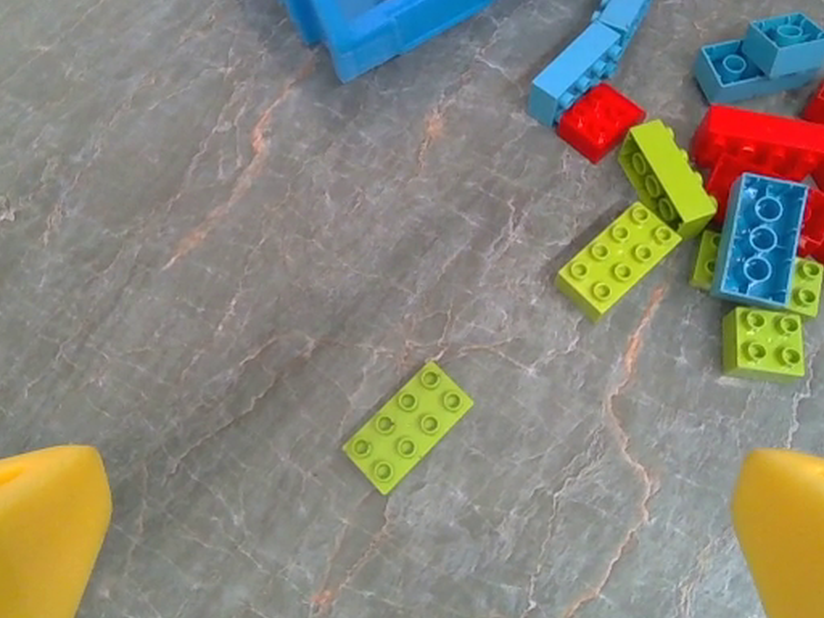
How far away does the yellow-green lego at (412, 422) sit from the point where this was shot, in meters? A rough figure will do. 0.32 m
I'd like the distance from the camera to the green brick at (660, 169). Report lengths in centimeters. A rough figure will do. 34 cm
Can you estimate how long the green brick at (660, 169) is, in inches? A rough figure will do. 3 in
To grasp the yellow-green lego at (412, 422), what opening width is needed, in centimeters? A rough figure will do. 3 cm
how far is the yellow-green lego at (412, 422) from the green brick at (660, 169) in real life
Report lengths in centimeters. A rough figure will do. 19 cm
